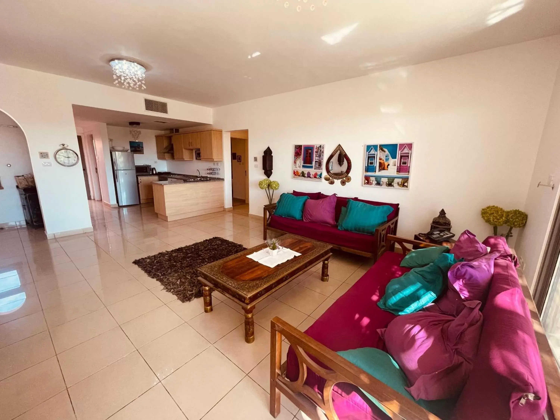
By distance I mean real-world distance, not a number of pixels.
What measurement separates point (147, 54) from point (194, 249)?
271cm

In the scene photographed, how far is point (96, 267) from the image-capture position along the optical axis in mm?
3039

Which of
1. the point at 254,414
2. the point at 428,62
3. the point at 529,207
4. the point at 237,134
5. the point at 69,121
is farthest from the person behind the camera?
the point at 237,134

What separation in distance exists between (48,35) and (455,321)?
4.36 metres

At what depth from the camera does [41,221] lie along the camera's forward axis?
470 centimetres

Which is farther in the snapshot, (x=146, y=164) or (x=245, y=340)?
(x=146, y=164)

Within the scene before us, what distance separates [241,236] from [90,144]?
6136 millimetres

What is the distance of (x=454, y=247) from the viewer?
191cm

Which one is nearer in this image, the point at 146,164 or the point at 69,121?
the point at 69,121

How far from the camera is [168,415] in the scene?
1.34m

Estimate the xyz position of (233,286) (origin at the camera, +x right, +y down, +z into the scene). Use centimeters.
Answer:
(-37, 62, 184)

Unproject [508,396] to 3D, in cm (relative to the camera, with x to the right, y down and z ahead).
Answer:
(62, 51, 62)

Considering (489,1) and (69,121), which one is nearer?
(489,1)

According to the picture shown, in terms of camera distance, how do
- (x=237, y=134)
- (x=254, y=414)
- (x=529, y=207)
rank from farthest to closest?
(x=237, y=134), (x=529, y=207), (x=254, y=414)

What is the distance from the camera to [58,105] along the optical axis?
378 cm

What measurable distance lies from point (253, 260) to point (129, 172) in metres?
6.30

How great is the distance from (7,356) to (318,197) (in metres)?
3.82

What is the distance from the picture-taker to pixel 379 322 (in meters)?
1.50

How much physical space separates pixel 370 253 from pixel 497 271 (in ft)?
5.43

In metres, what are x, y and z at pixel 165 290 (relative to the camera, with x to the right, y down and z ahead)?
(-1.28, 0.90, 2.55)

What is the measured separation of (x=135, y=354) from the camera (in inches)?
68.4

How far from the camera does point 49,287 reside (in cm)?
258

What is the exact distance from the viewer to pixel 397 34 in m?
2.34
